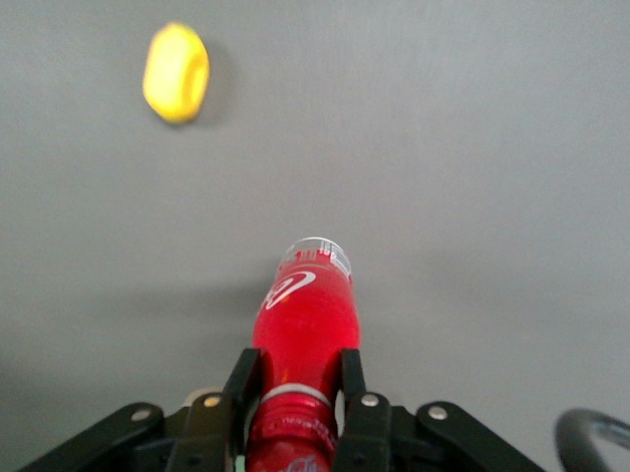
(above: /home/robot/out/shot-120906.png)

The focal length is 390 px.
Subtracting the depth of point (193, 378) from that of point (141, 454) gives -0.355 meters.
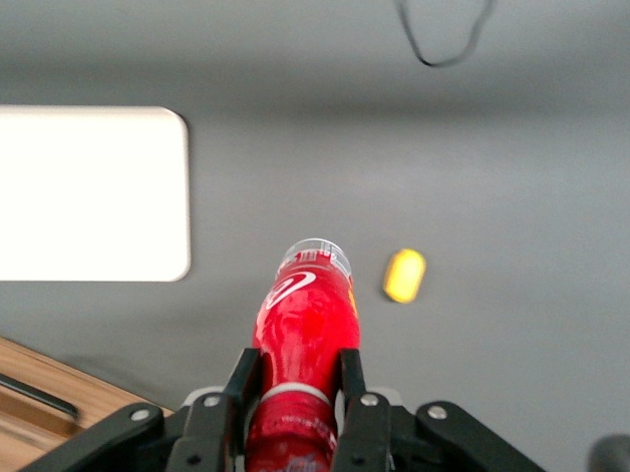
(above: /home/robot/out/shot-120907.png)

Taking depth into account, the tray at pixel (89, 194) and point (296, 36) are 0.404 meters apart.
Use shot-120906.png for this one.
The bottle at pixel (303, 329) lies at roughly 0.155 meters from the camera.
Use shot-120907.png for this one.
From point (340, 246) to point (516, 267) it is 0.292 meters.
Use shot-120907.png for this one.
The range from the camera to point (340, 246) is 0.619 meters.
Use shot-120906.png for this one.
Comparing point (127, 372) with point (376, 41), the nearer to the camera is point (376, 41).
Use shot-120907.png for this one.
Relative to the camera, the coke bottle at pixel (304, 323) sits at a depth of 0.155 meters.
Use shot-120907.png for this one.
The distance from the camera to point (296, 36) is 0.592 meters.
